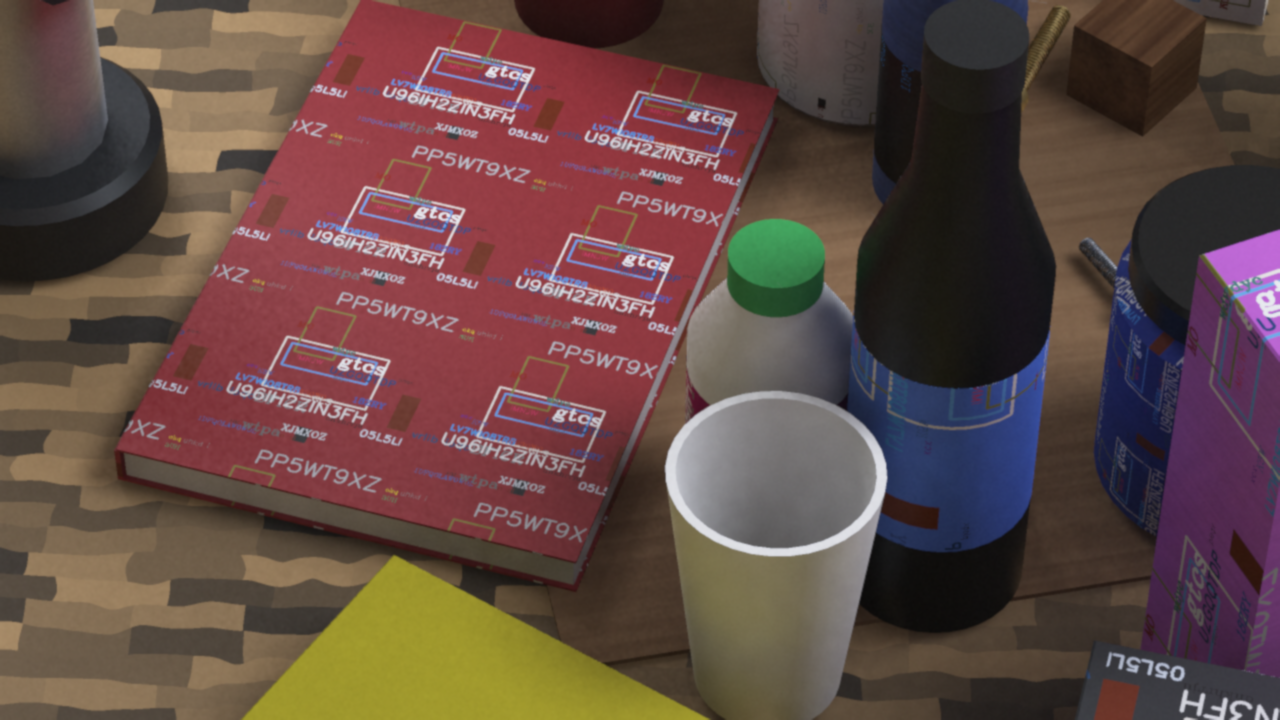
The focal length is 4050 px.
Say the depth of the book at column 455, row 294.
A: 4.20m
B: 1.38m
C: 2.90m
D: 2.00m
B: 1.38m
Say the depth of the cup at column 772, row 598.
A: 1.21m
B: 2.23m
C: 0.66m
A: 1.21m
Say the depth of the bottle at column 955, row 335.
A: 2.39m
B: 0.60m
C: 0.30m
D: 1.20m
D: 1.20m
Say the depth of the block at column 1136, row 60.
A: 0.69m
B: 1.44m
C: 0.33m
B: 1.44m
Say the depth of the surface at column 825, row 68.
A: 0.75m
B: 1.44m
B: 1.44m
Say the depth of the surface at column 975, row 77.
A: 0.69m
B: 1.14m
B: 1.14m
